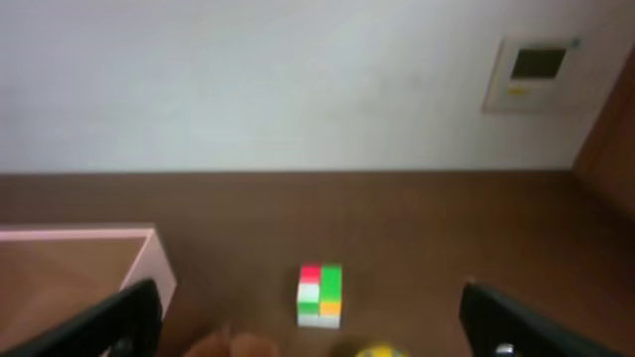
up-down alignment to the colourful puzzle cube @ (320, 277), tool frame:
Down: 19.2 cm.
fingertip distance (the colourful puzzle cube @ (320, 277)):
29.4 cm.
